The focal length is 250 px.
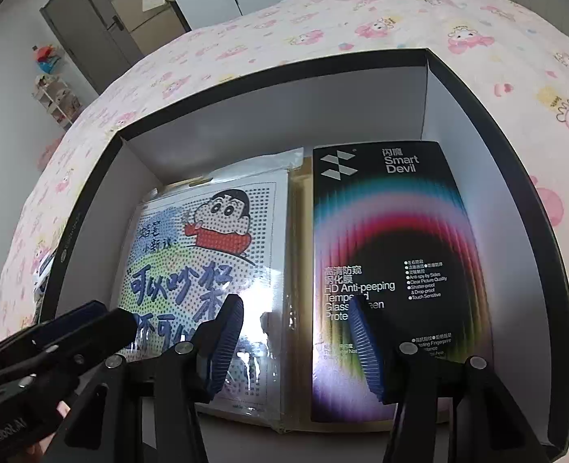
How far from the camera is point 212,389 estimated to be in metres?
0.068

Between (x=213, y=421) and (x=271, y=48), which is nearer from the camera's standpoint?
(x=213, y=421)

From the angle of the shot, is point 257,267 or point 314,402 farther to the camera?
point 257,267

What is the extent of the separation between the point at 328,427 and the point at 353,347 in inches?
2.21

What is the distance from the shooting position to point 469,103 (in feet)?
0.316

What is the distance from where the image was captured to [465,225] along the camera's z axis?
12.7 cm

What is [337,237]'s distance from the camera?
14.7cm

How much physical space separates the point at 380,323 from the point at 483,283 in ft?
0.257

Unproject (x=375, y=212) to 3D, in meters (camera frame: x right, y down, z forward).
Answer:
(0.056, -0.012, 0.148)

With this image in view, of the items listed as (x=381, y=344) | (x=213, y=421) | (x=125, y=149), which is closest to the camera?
(x=381, y=344)

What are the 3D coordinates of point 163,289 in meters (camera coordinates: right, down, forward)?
(-0.092, 0.043, 0.172)

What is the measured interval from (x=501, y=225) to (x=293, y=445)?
16.8 cm

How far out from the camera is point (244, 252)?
0.162 meters

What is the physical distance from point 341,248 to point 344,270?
14 millimetres

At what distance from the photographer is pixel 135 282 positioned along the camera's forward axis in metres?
0.185

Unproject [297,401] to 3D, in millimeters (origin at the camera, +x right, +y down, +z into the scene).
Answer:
(6, 95, 117)

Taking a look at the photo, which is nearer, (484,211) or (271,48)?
(484,211)

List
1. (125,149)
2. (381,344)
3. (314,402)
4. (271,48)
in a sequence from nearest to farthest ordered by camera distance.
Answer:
(381,344) < (314,402) < (125,149) < (271,48)

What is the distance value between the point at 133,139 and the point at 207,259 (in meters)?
0.160

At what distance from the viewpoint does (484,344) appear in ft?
0.302

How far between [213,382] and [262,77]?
0.189 m

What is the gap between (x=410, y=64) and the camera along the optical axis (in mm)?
136

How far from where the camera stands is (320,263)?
143 millimetres
